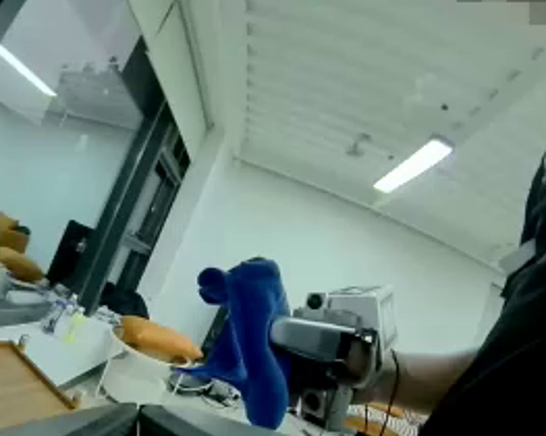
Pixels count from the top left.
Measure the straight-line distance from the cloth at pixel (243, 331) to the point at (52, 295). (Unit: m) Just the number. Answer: 2.23
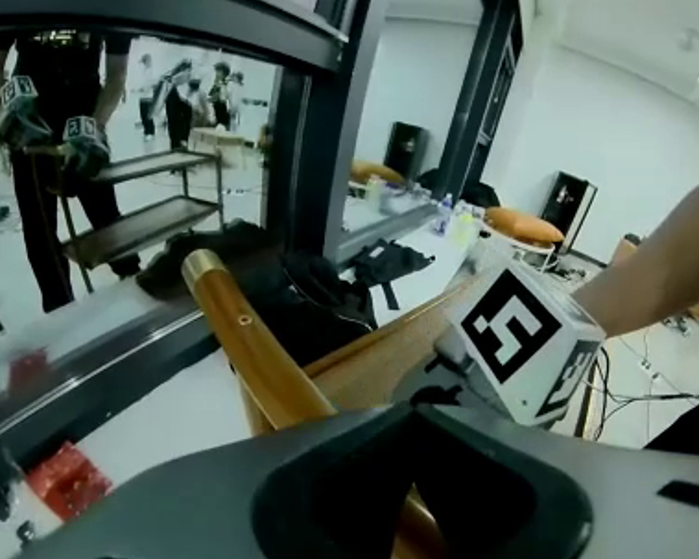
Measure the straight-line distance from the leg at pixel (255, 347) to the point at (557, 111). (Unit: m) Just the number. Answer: 4.09
